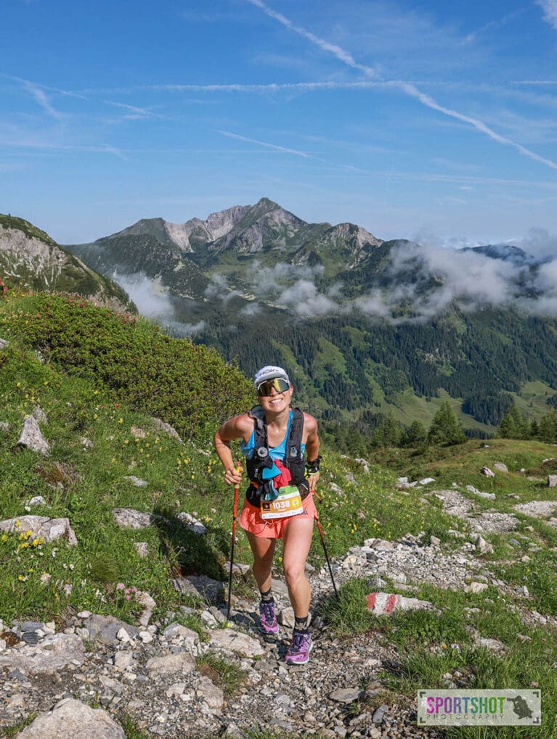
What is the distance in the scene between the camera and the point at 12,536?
6.44 meters

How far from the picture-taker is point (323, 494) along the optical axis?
13156 mm

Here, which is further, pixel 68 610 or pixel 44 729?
pixel 68 610

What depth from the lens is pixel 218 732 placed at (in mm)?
4574

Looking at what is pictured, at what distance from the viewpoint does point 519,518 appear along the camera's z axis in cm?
2014

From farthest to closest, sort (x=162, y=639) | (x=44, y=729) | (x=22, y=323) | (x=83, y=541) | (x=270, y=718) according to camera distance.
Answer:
(x=22, y=323)
(x=83, y=541)
(x=162, y=639)
(x=270, y=718)
(x=44, y=729)

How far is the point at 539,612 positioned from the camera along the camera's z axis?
9695mm

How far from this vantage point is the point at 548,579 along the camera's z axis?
11.1 m

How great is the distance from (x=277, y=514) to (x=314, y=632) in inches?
85.2

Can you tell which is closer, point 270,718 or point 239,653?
point 270,718

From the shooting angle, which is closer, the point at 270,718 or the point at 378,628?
the point at 270,718

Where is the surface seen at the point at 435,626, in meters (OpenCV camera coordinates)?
(2.16, 3.55, 6.48)

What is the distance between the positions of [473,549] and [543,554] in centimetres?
265

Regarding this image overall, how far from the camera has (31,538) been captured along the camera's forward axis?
661cm

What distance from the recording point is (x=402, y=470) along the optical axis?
48062 millimetres

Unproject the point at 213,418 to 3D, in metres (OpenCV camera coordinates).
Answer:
(-2.04, 1.52, 14.70)

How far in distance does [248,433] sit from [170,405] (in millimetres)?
8086

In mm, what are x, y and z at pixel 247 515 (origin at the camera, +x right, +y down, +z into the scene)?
(-444, 2084, 6680)

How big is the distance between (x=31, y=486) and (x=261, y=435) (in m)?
4.42

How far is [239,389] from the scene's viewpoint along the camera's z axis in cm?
1616

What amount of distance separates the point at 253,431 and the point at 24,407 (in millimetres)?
6345

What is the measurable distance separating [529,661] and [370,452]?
70436mm

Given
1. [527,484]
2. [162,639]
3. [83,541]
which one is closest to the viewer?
[162,639]
